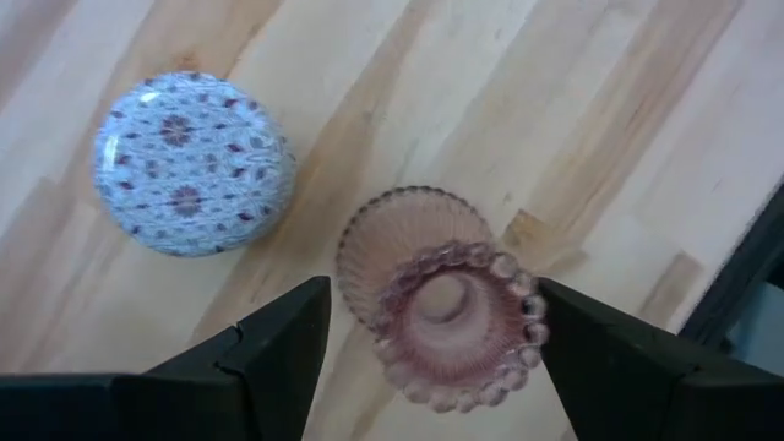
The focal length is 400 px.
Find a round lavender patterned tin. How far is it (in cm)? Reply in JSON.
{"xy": [191, 162], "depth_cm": 12.7}
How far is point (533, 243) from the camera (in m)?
0.179
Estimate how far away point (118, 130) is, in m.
0.127
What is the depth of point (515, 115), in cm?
17.4
